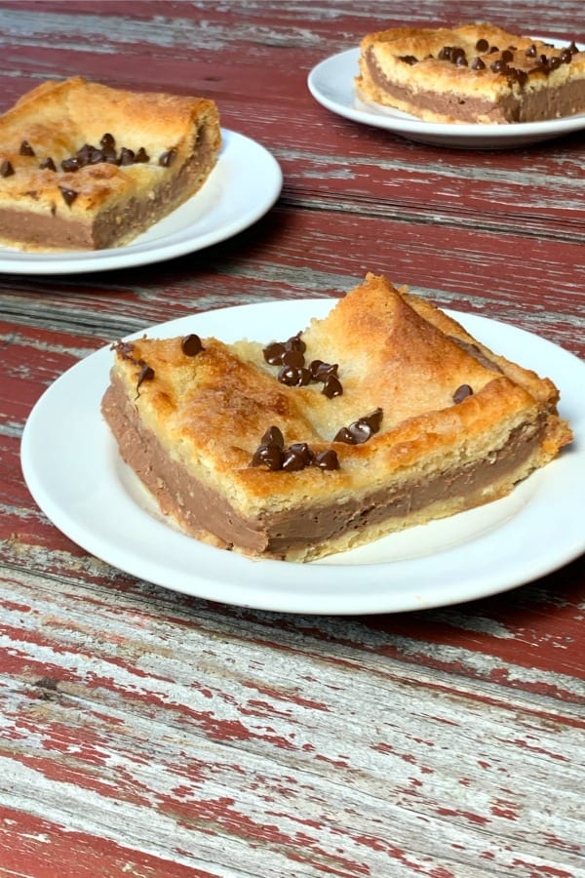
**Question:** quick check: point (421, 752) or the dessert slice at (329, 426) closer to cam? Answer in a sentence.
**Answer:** The nearer one is point (421, 752).

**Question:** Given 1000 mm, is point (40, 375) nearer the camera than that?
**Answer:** yep

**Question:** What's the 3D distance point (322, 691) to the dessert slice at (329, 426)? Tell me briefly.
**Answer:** Best guess: 78 mm.

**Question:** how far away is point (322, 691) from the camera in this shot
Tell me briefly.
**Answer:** 411 mm or so.

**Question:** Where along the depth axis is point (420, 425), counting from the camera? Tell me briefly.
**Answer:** Roughly 446 mm from the viewpoint.

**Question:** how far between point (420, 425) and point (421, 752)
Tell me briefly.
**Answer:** Approximately 90 mm.

